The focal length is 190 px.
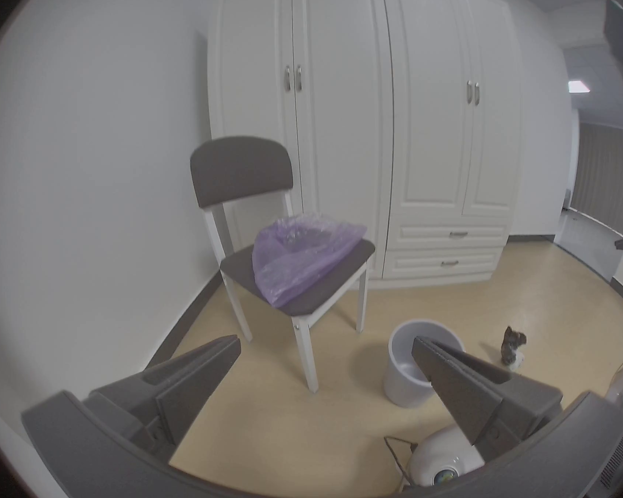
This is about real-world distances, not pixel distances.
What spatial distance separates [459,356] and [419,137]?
88.2 cm

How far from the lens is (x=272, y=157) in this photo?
653 millimetres

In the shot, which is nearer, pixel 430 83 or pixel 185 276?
pixel 430 83

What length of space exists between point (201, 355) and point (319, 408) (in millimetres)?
663

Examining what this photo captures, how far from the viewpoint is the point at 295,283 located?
361mm

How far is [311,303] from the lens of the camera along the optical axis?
0.378 meters

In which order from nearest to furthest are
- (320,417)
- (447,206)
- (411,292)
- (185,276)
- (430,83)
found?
(320,417), (430,83), (447,206), (185,276), (411,292)

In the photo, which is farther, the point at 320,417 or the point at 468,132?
the point at 468,132

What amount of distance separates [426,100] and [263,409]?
1.330 metres

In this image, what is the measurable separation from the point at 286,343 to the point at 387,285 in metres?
0.627

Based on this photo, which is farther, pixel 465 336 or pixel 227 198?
pixel 465 336

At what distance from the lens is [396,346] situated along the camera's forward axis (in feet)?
1.768

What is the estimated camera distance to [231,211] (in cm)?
89.3

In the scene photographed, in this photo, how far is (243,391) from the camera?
1.908 feet

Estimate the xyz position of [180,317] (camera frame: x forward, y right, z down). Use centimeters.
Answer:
(80.4, -64.4, 33.4)

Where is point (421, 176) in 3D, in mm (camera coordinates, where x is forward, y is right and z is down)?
(735, 487, -322)

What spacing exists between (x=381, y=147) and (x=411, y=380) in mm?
814

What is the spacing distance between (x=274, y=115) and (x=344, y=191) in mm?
440

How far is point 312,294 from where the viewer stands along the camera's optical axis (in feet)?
1.301

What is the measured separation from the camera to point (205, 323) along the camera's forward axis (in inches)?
34.88

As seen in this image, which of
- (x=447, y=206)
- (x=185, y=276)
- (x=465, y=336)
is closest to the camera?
(x=465, y=336)

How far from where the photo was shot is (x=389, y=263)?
3.115 ft

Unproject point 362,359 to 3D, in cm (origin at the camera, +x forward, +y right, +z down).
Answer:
(66.9, 19.3, 43.8)
